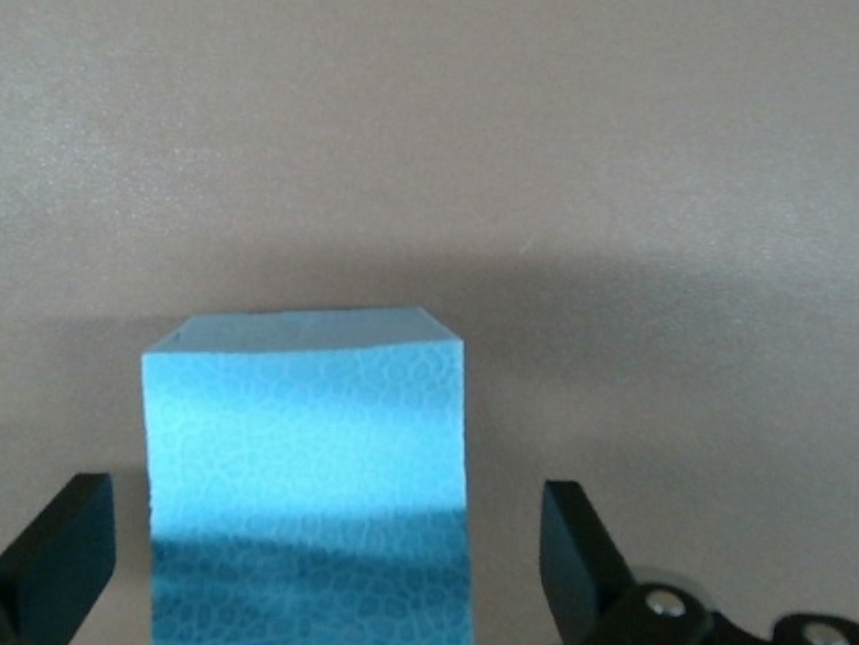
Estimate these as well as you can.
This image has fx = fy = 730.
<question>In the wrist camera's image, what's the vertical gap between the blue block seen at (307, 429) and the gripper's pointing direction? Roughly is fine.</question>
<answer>35 mm up</answer>
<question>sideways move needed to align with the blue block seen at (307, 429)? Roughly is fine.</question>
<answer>1 mm to the left</answer>
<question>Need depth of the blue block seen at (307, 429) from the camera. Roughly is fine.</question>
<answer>~124 mm</answer>
